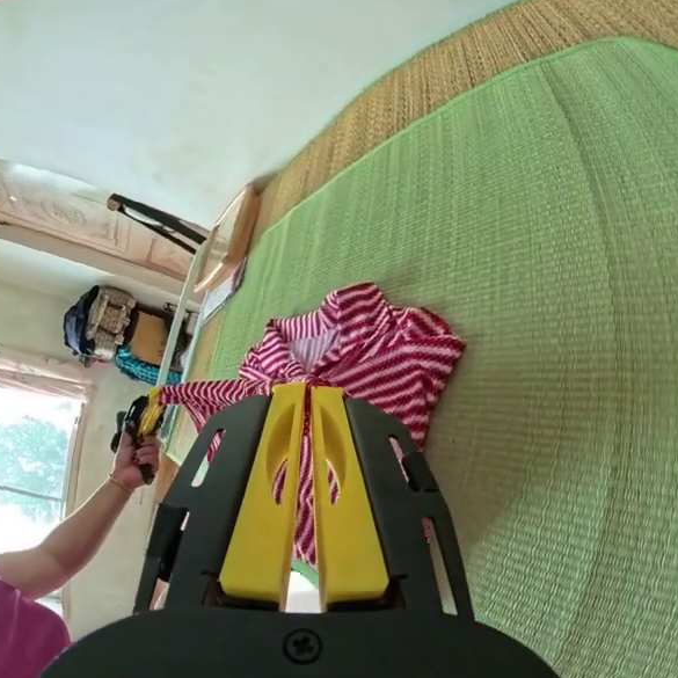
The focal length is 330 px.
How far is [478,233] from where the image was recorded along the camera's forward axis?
34.8 cm

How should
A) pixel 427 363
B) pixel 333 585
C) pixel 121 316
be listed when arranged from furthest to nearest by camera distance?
pixel 121 316 → pixel 427 363 → pixel 333 585

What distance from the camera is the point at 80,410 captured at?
102.54 inches

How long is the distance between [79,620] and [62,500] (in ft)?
5.594

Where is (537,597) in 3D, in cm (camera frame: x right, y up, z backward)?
(15.7, -18.2, -16.7)

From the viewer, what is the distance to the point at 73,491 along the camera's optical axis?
2432 millimetres

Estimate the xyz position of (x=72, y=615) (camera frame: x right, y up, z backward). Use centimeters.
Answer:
(-317.9, -317.3, -206.1)

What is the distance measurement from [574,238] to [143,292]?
2699 mm

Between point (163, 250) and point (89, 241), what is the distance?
0.580 m

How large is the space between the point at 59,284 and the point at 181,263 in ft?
4.887

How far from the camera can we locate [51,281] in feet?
7.216

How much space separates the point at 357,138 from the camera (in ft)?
2.165

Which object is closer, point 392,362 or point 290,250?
point 392,362

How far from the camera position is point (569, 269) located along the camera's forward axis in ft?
0.825

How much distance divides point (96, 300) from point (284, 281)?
2296mm

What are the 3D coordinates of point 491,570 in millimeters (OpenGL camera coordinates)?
(131, -180, -205)

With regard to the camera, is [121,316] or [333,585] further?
[121,316]

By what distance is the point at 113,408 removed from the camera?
281.8 cm

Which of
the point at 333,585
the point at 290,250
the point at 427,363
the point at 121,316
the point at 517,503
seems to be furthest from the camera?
the point at 121,316

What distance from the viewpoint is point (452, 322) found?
33.8cm

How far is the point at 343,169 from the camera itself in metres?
0.671

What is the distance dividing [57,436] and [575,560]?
3902mm

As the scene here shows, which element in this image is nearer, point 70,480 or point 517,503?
point 517,503
